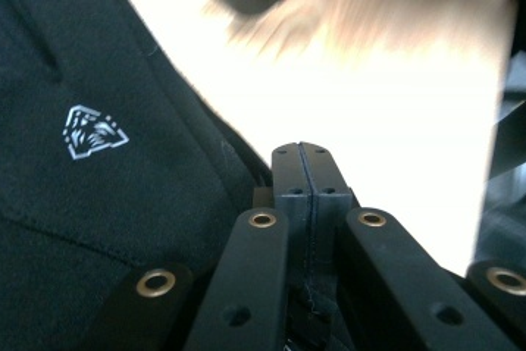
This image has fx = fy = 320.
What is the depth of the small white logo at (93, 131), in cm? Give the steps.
True size ≈ 1.5 cm
Endpoints: (84, 105), (100, 150)
Size in the image = sqrt((100 - 84)^2 + (150 - 105)^2) = 48 px
Depth = focal length * true size / size in the image = 320 * 1.5 / 48 = 10.0 cm
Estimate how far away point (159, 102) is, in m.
0.11
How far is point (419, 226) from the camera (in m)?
0.14
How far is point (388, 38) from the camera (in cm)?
16.6
